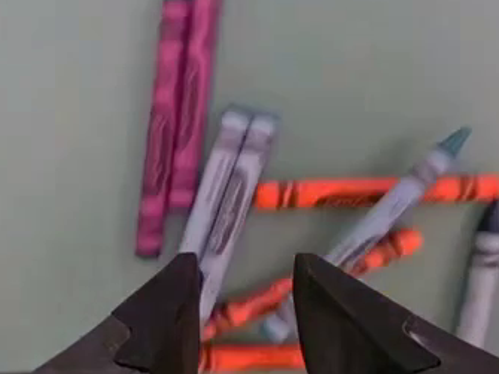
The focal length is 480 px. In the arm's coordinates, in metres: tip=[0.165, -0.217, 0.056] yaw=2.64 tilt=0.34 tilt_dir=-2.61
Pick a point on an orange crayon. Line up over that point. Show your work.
Orange crayon: at (458, 188)
Going straight down, the gripper lands at: (212, 249)
Error right in the image ~ 0.078 m
Error up in the image ~ 0.019 m
Image right, in the arm's axes = (cos(yaw), sin(yaw)) = (cos(2.64), sin(2.64)) = (-0.877, 0.481)
Image up, in the arm's axes = (-sin(yaw), cos(yaw)) = (-0.481, -0.877)
Move = error right * image right + error up * image up = 0.078 * (-0.877, 0.481) + 0.019 * (-0.481, -0.877) = (-0.078, 0.021) m
New position = tip + move = (0.165, -0.217) + (-0.078, 0.021) = (0.087, -0.196) m
Distance to move = sqrt((-0.078)**2 + 0.021**2) = 0.081 m
Lined up already (within 0.02 m)? 0.081 >= 0.02, so no
